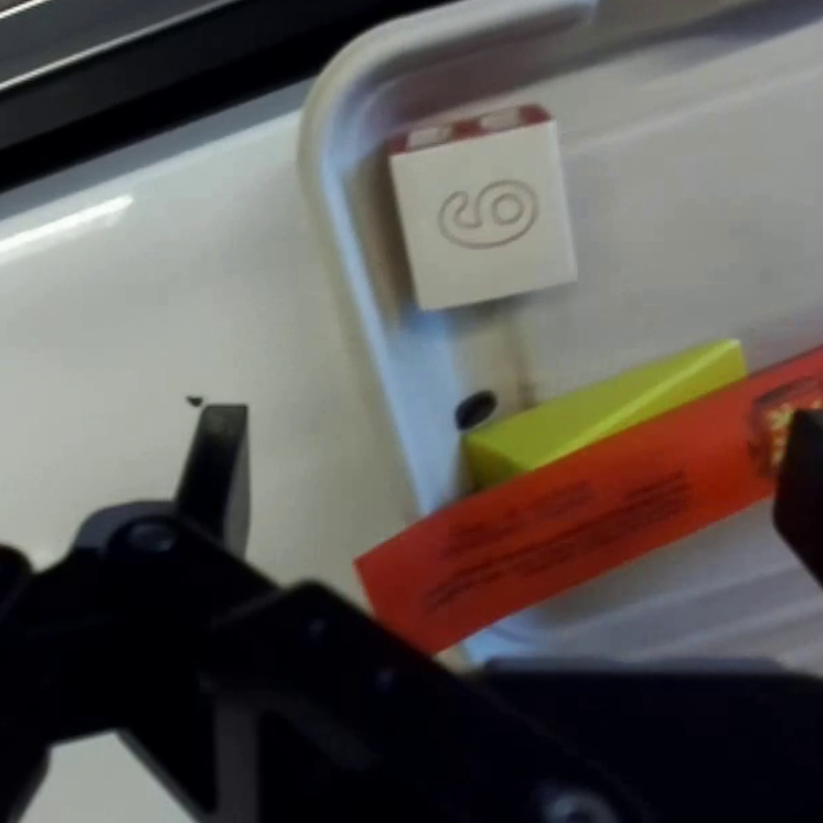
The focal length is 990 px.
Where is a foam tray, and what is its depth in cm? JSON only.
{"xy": [804, 148], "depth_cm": 21.3}
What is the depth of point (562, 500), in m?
0.206
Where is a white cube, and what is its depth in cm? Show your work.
Pixel: (484, 218)
Opposite edges: (400, 225), (565, 191)
Size in pixels = sqrt((565 - 400)**2 + (225 - 191)**2) = 168 px
Physical size ~ 3.2 cm
Distance = focal length * physical size / size in pixels = 990 * 3.2 / 168 = 18.9 cm
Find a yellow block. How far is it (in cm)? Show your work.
Pixel: (602, 420)
Opposite edges: (463, 463), (744, 360)
Size in pixels = sqrt((744 - 463)**2 + (463 - 360)**2) = 299 px
Physical size ~ 6.6 cm
Distance = focal length * physical size / size in pixels = 990 * 6.6 / 299 = 21.9 cm
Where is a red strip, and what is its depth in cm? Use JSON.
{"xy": [698, 476], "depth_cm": 20.7}
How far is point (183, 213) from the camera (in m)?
0.226
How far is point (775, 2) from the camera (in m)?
0.210
